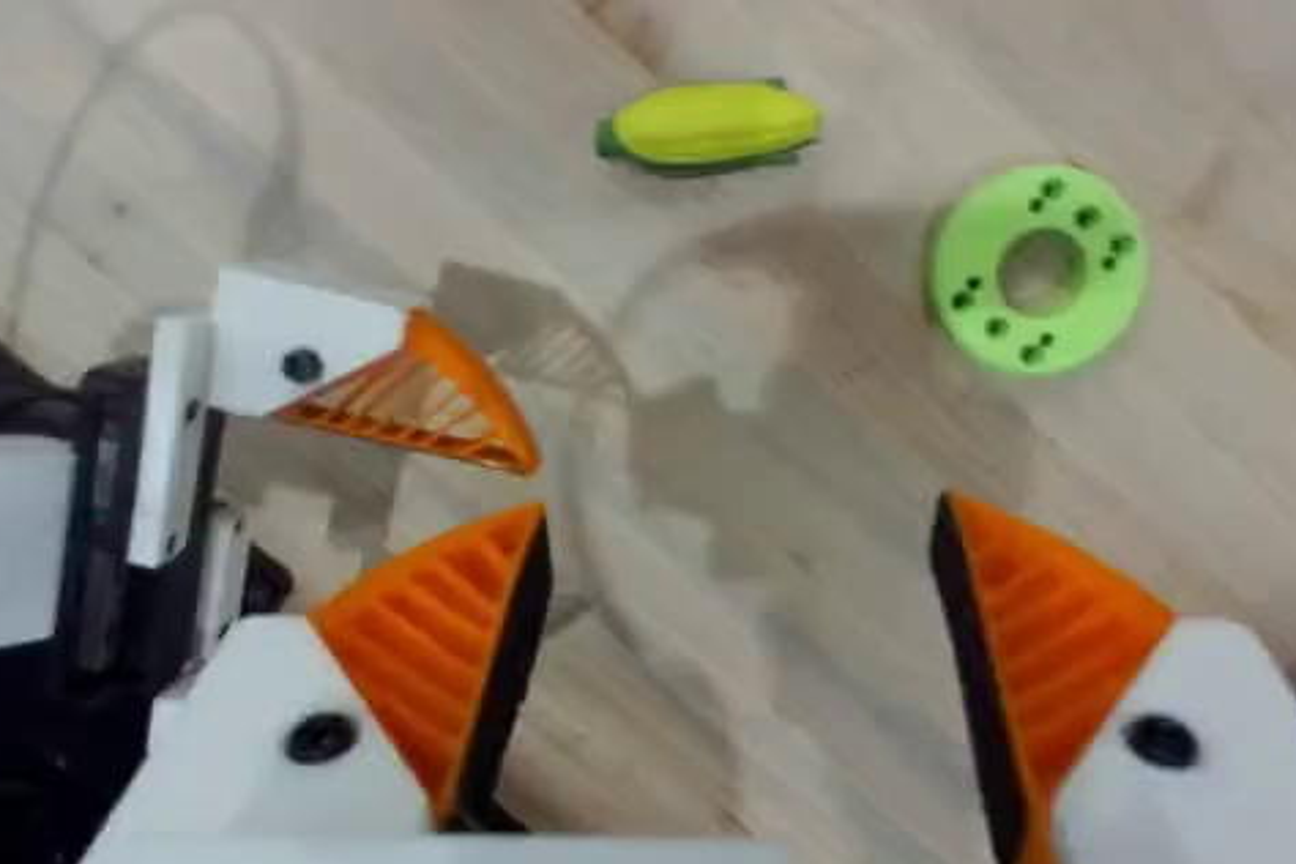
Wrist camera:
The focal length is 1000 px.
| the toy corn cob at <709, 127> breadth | 3.6 cm. |
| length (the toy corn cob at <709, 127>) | 9.3 cm. |
